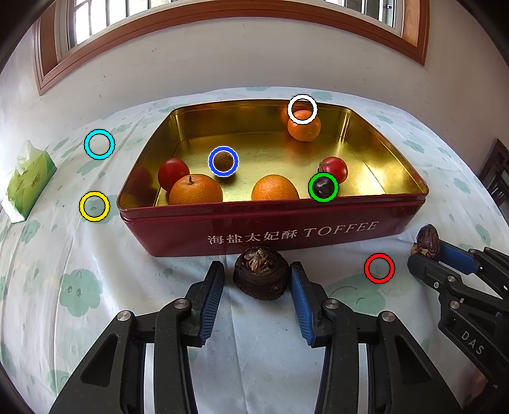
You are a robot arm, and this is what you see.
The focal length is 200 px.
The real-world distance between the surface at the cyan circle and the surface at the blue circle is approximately 30 centimeters.
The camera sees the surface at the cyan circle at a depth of 27 centimeters.
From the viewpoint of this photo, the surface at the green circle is 15 centimeters away.
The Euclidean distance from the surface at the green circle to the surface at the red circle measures 8 centimeters.
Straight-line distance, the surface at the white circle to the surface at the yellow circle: 28 centimeters.
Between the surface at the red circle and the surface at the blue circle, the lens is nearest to the surface at the red circle.
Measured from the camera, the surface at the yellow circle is 16 centimeters away.
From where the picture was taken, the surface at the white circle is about 22 centimeters away.
